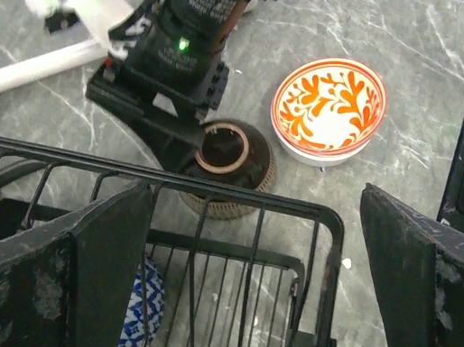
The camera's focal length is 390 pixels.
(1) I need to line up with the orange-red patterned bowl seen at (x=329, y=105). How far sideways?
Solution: Right: 70 millimeters
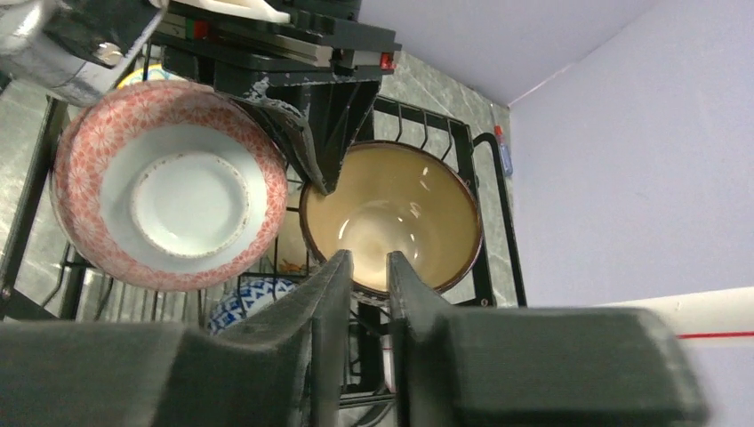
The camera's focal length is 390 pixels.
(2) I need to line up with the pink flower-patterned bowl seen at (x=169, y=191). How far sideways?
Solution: Left: 87 millimeters
